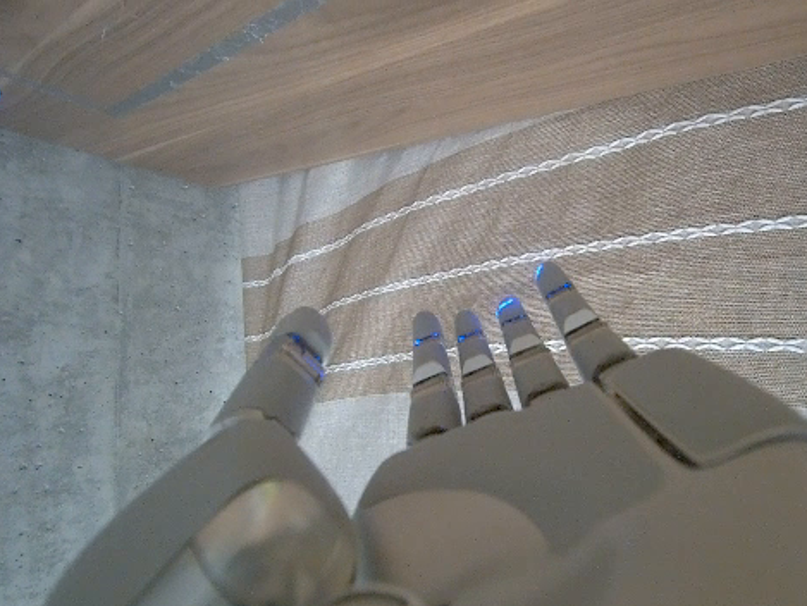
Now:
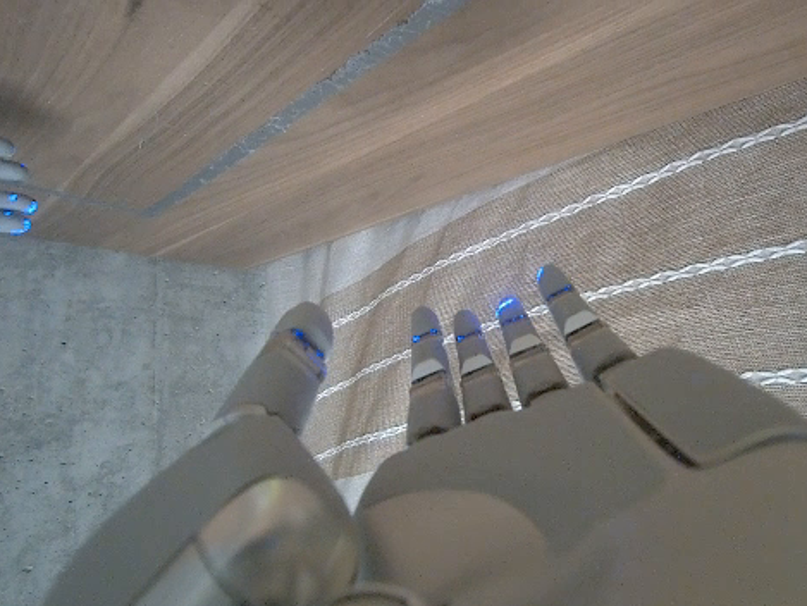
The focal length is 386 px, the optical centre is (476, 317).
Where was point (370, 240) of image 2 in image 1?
[349, 172]
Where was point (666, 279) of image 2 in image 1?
[628, 244]
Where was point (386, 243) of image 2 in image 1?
[365, 177]
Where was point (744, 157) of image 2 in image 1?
[715, 133]
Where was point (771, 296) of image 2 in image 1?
[718, 270]
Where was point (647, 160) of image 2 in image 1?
[627, 125]
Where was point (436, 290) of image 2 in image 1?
[411, 230]
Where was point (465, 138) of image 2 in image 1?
[449, 76]
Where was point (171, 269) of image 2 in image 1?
[136, 177]
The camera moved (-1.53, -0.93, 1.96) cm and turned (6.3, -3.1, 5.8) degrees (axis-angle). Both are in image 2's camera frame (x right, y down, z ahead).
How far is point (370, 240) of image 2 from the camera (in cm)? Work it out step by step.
Match in image 1: (349, 172)
Lens distortion: small, but non-square pixels can throw off triangulation
Estimated depth ≈ 69.2 cm
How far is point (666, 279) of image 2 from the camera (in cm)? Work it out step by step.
Match in image 1: (628, 244)
Lens distortion: small
Without the rotation = (628, 244) rotated by (-6.3, 3.1, -5.8) degrees = (644, 270)
Shift in x = 644 - 666 = -22 px
Pixels from centre = 644 - 476 = 168 px
Depth = (focal length · move right - pixels from centre · move ahead) / shift = (386 · (-1.53) - 168 · 1.96) / (-22) = (-590.58 - 329.28) / (-22) = -919.86 / (-22) = 41.8 cm
